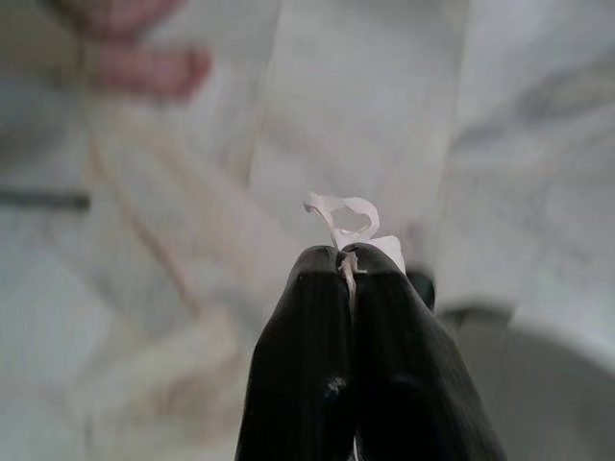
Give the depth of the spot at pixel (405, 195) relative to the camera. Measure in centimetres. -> 65 centimetres
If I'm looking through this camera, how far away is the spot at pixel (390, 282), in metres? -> 0.07 metres
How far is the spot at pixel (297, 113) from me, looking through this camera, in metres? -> 0.68 metres
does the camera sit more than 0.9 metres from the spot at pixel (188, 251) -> nope
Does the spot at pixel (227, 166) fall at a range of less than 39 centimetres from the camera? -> nope
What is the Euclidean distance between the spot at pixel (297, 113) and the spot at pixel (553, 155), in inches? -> 17 inches
